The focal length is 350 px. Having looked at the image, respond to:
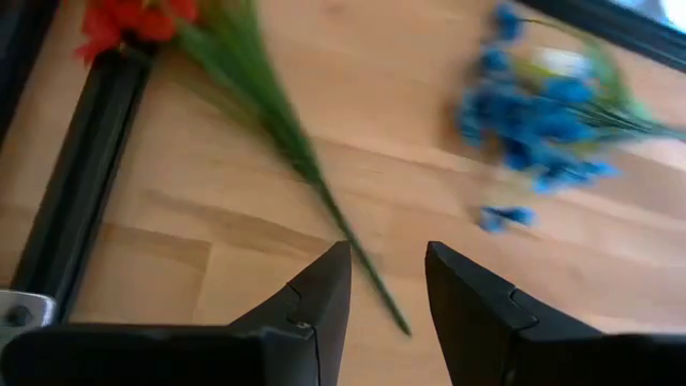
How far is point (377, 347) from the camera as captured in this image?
21.6 centimetres

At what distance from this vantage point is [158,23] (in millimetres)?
188

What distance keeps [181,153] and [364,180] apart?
110 mm

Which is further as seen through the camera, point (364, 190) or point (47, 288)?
point (364, 190)

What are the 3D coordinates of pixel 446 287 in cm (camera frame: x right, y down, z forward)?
(2.4, 2.2, 8.2)

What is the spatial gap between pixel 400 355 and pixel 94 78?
0.775 feet

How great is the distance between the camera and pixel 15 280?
0.160m

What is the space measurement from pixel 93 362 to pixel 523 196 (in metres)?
0.272

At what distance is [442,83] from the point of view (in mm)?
250

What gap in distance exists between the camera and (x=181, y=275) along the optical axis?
0.191 m

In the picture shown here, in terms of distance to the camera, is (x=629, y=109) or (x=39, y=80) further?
(x=629, y=109)

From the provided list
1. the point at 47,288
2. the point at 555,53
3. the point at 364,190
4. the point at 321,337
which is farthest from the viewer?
the point at 555,53

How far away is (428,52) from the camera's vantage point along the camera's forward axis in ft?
0.818

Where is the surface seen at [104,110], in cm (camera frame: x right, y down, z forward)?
(-12.7, -4.5, 18.0)

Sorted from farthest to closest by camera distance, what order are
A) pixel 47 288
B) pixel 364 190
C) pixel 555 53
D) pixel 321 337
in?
pixel 555 53 > pixel 364 190 > pixel 47 288 > pixel 321 337

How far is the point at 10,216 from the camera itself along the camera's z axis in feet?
0.552

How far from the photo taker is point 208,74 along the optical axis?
0.676 feet

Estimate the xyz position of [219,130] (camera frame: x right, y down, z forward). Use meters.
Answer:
(-0.075, -0.039, 0.204)

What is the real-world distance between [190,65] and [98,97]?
0.051 m

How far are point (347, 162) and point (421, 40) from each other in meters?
0.108

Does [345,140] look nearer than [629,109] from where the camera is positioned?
Yes

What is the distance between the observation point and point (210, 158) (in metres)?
0.201

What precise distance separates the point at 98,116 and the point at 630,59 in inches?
16.06
